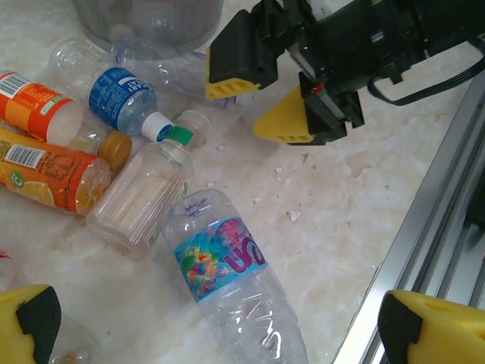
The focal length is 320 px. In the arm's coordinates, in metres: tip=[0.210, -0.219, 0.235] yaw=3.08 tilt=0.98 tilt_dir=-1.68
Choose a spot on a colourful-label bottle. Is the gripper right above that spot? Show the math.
Colourful-label bottle: pixel (222, 261)
Going straight down, the gripper lands at: (200, 348)
Gap right in the picture ≈ 0.014 m
Gap up in the picture ≈ 0.057 m
Picture right, in the arm's axes = (cos(yaw), sin(yaw)) = (cos(3.08), sin(3.08)) = (-0.998, 0.062)
Picture up, in the arm's axes = (-sin(yaw), cos(yaw)) = (-0.062, -0.998)
Move = gap right · picture right + gap up · picture up = 0.014 · (-0.998, 0.062) + 0.057 · (-0.062, -0.998) = (-0.018, -0.056) m
Goal = tip + move = (0.210, -0.219) + (-0.018, -0.056) = (0.192, -0.275) m
Length of the move = √((-0.018)² + (-0.056)²) = 0.059 m
Lined up (within 0.02 m)? 0.059 ≥ 0.02, so no
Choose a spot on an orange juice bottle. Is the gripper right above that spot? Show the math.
Orange juice bottle: pixel (33, 171)
Going straight down, the gripper lands at: (200, 348)
Gap right in the picture ≈ -0.158 m
Gap up in the picture ≈ 0.138 m
Picture right, in the arm's axes = (cos(yaw), sin(yaw)) = (cos(3.08), sin(3.08)) = (-0.998, 0.062)
Picture up, in the arm's axes = (-sin(yaw), cos(yaw)) = (-0.062, -0.998)
Move = gap right · picture right + gap up · picture up = -0.158 · (-0.998, 0.062) + 0.138 · (-0.062, -0.998) = (0.149, -0.148) m
Goal = tip + move = (0.210, -0.219) + (0.149, -0.148) = (0.359, -0.367) m
Length of the move = √(0.149² + (-0.148)²) = 0.210 m
Lined up (within 0.02 m)? 0.210 ≥ 0.02, so no
